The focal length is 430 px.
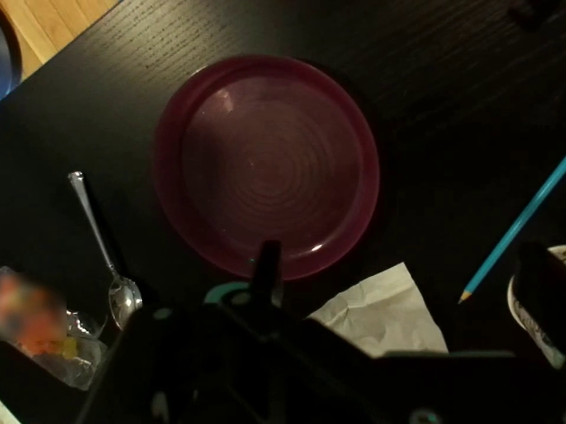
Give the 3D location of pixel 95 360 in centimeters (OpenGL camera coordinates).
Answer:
(-20.0, -15.9, -47.9)

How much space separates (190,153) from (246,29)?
0.11 meters

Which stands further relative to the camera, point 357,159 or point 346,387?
point 357,159

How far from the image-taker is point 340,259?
0.38m

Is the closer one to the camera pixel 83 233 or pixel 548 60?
pixel 548 60

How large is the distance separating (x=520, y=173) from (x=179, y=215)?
0.918 feet

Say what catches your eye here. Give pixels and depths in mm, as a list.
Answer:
- purple plate [267, 165]: 362 mm
- blue pencil [529, 212]: 324 mm
- crumpled napkin [388, 312]: 376 mm

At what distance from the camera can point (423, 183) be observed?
339 millimetres

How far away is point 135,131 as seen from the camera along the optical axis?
0.39 metres

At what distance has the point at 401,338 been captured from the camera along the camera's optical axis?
1.267 ft

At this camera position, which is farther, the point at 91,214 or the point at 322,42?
the point at 91,214

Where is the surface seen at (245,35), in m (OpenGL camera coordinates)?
(-0.028, 0.136, -0.337)

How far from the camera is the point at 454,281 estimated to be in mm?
360

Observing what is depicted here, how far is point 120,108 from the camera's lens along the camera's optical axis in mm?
383

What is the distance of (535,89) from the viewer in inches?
11.71

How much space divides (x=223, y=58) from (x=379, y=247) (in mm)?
201

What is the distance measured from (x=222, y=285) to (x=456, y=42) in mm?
285

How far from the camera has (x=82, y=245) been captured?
0.44 meters
